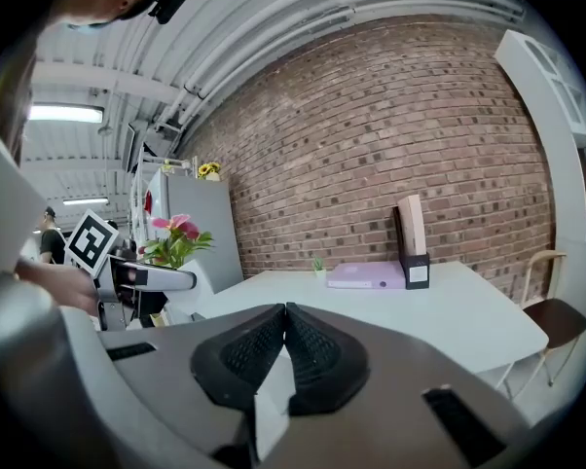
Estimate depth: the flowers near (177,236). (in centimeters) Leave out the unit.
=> 19.4
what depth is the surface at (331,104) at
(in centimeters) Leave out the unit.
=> 71.7
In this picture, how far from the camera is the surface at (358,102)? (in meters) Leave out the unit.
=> 0.642
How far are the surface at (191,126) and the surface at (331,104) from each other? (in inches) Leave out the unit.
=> 79.9
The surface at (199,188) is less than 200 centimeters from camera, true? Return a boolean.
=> true
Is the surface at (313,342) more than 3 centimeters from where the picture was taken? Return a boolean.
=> true
